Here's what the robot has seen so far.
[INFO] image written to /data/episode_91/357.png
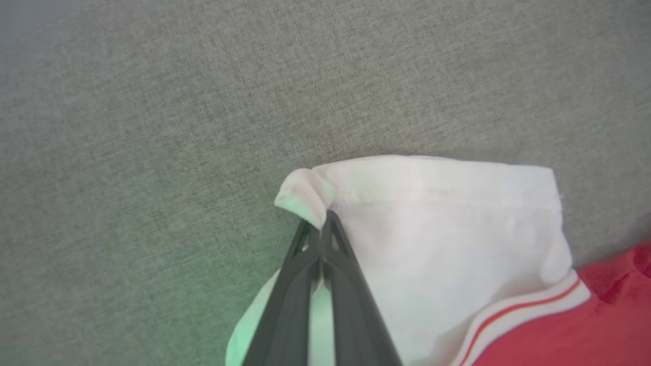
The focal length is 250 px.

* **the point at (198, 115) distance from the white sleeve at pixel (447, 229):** 12 centimetres
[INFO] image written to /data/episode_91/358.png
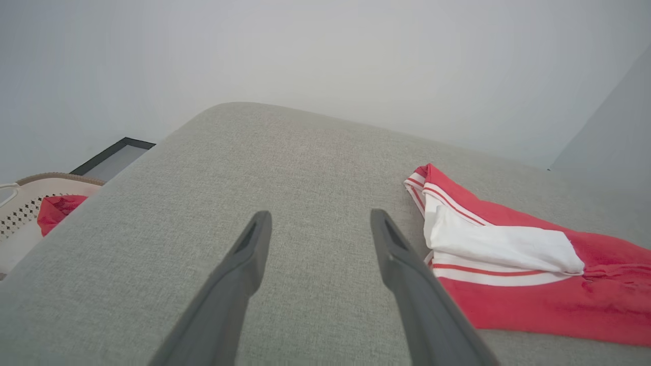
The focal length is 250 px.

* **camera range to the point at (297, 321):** 18 centimetres
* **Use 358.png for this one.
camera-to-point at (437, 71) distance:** 63 centimetres
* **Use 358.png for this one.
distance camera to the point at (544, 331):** 19 centimetres
